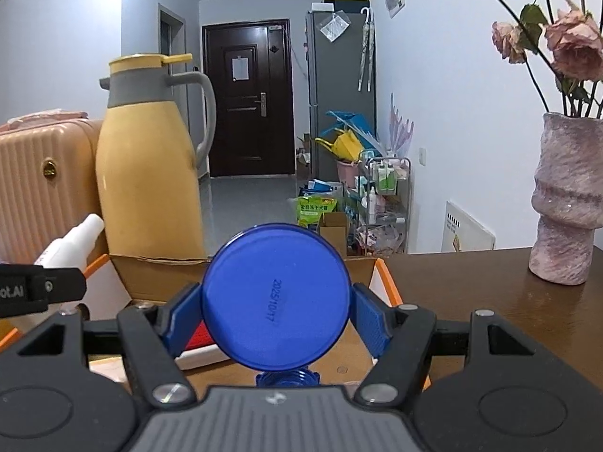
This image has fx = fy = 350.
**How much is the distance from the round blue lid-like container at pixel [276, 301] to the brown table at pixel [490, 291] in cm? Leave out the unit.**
40.0

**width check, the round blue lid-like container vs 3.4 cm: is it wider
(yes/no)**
Yes.

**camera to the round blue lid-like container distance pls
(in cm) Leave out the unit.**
13.3

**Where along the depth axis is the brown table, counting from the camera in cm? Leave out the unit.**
40.2

